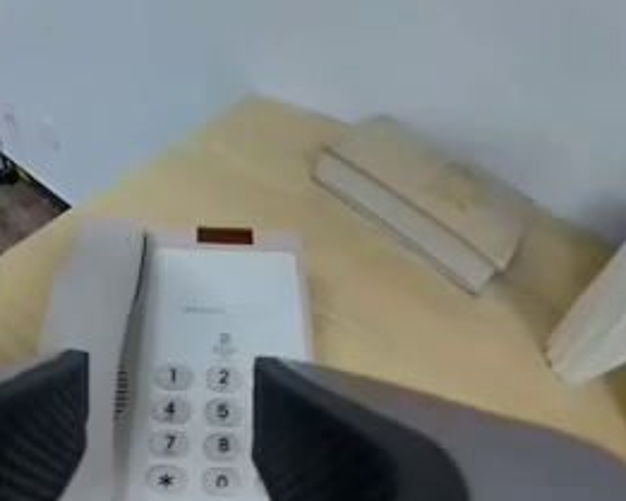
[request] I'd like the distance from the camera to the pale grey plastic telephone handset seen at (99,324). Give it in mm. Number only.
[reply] 202
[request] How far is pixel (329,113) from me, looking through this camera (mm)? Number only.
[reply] 566
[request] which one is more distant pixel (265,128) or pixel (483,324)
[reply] pixel (265,128)
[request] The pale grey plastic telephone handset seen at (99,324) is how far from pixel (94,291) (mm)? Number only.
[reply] 24
